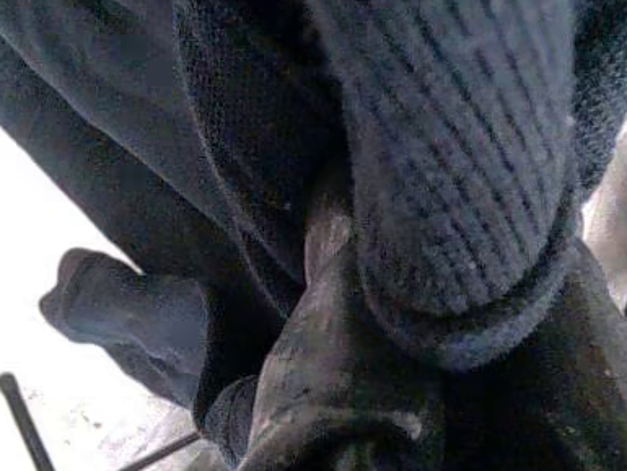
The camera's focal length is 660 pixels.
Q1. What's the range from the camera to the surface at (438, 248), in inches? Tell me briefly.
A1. The surface at (438, 248) lies at roughly 2.0 in from the camera.

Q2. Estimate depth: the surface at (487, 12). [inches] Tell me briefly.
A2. The camera sees the surface at (487, 12) at a depth of 2.4 in.

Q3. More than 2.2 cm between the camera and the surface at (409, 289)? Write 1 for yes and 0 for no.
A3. 1

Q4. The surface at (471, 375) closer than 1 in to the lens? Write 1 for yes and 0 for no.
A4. 0

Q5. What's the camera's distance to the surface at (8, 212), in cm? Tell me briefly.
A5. The range from the camera to the surface at (8, 212) is 81.1 cm.

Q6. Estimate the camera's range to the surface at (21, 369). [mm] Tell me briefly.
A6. Along the camera's viewing axis, the surface at (21, 369) is 946 mm out.

